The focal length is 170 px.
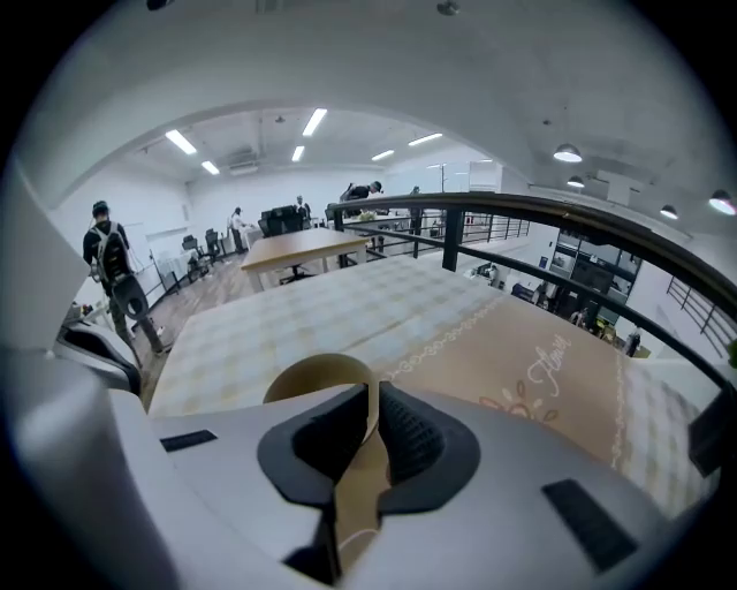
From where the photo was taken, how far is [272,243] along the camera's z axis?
1.328 meters

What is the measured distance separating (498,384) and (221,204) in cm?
659.9

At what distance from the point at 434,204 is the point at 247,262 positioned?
1.062 m

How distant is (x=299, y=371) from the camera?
0.191 meters

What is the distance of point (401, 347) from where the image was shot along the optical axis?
277 millimetres

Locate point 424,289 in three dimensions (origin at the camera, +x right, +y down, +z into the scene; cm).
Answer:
(13.3, -2.2, 44.6)

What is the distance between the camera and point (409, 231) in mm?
2964

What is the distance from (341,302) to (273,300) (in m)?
0.200

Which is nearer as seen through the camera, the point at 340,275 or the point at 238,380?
the point at 238,380

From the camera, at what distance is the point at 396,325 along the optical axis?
1.071 ft

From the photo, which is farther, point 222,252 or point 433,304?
point 222,252

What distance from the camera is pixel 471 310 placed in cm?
35.4

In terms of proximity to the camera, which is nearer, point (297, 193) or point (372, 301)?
point (372, 301)

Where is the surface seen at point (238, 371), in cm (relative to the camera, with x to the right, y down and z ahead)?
(-22.3, 12.2, 23.6)

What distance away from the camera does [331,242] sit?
3.722 ft

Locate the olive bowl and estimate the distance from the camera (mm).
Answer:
[313, 377], 197 mm

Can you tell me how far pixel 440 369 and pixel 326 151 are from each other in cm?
651.9

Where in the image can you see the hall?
(114,277)

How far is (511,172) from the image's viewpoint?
3415 millimetres
